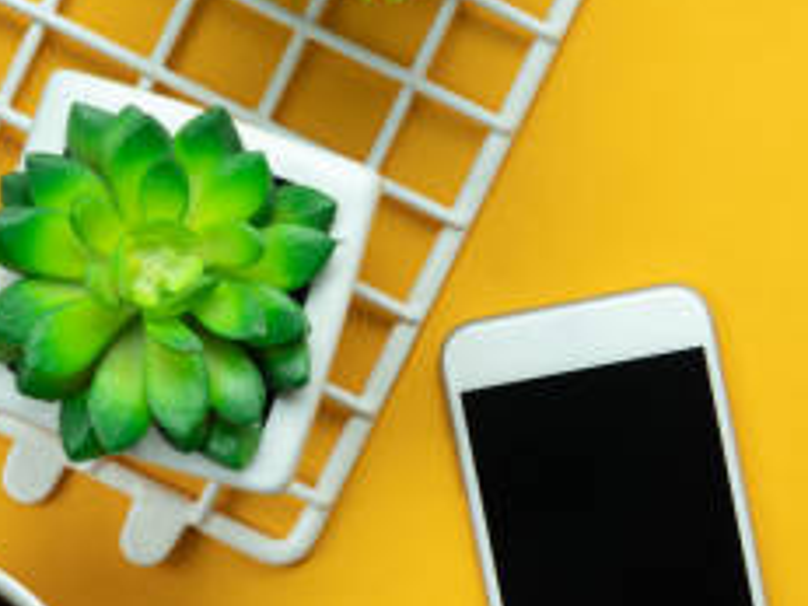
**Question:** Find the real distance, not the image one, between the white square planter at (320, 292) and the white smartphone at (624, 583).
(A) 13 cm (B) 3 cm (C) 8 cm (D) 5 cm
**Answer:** A

